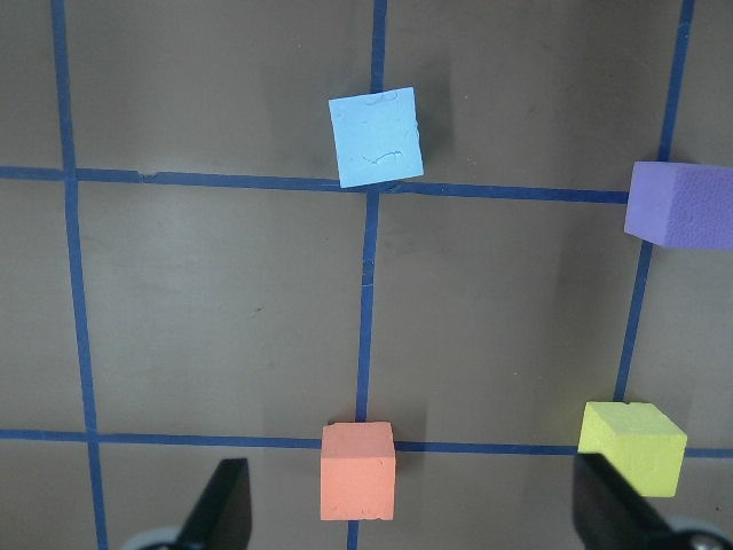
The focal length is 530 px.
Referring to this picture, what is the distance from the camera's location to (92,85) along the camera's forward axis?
16.13 inches

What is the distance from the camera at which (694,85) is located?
0.422m

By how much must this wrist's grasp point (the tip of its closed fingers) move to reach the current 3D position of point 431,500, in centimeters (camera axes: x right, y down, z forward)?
(4.5, 16.1, 35.1)

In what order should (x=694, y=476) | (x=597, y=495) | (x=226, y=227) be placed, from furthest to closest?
(x=694, y=476) > (x=226, y=227) > (x=597, y=495)

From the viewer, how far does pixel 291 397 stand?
48.0 cm

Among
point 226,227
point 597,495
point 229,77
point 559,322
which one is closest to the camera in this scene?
point 597,495

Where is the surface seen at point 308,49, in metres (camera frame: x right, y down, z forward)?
(-0.050, -0.171, 0.408)

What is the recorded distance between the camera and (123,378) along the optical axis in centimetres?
47.1

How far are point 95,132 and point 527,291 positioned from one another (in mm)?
379

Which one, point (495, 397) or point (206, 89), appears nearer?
point (206, 89)

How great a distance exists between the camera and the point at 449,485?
0.507 metres

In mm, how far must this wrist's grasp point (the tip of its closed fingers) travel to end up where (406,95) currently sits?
273

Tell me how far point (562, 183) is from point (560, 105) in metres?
0.062

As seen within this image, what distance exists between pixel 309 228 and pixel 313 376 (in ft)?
0.440

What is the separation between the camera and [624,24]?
409 millimetres

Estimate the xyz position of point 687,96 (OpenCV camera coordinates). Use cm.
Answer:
(25.3, -14.0, 42.4)

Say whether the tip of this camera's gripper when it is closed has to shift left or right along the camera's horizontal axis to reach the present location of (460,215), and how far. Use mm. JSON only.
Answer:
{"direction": "right", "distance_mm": 62}

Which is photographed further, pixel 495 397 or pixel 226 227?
pixel 495 397

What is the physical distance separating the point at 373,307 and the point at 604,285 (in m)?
0.202

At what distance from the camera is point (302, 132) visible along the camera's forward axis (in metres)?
0.424

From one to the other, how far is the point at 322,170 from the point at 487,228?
14.6 cm

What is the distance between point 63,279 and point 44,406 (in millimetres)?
124

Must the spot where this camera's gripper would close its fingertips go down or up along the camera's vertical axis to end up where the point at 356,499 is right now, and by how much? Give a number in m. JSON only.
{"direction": "down", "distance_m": 0.128}

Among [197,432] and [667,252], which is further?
[197,432]

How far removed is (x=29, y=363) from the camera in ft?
1.525

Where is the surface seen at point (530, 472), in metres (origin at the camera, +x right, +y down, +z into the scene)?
(0.150, 0.192, 0.506)

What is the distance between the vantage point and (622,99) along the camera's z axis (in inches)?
16.66
